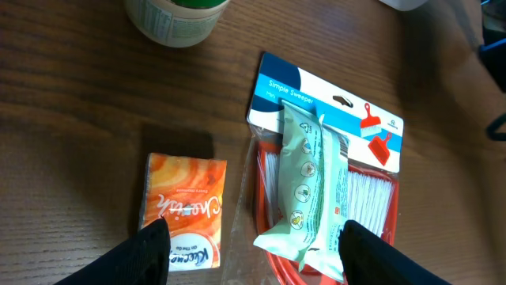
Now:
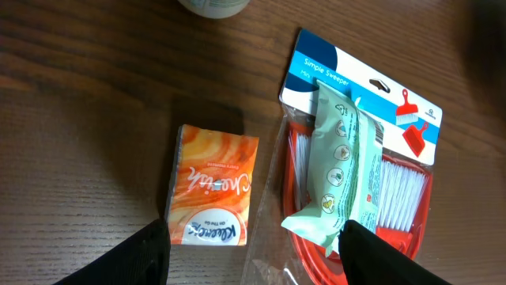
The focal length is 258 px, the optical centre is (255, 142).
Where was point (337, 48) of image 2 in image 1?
[299, 68]
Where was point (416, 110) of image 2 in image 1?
[379, 122]
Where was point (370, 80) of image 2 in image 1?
[333, 96]
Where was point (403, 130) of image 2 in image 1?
[368, 141]
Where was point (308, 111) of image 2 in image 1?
[276, 129]
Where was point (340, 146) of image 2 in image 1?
[306, 163]
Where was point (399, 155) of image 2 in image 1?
[366, 165]
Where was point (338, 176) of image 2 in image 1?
[305, 193]
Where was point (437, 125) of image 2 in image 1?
[400, 134]
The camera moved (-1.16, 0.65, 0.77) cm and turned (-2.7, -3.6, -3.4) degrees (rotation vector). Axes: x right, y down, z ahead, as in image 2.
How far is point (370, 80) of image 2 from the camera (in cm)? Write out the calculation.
Match in image 1: (333, 96)
Lens distortion: small
Without the rotation = (333, 96) rotated by (2.7, 3.6, 3.4) degrees = (355, 88)
Shift in x = 355 − 370 = -15 px
Pixels from centre = 355 − 255 = 100 px
Depth = (focal length × move right − pixels from centre × move ahead) ÷ shift = (258 × (-1.16) − 100 × 0.77) ÷ (-15) = (-299.28 − 77) ÷ (-15) = -376.28 ÷ (-15) = 25.1 cm
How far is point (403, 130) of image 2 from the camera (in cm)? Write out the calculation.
Match in image 1: (368, 141)
Lens distortion: small
Without the rotation = (368, 141) rotated by (2.7, 3.6, 3.4) degrees = (388, 136)
Shift in x = 388 − 403 = -15 px
Pixels from centre = 388 − 255 = 133 px
Depth = (focal length × move right − pixels from centre × move ahead) ÷ shift = (258 × (-1.16) − 133 × 0.77) ÷ (-15) = (-299.28 − 102.41) ÷ (-15) = -401.69 ÷ (-15) = 26.8 cm
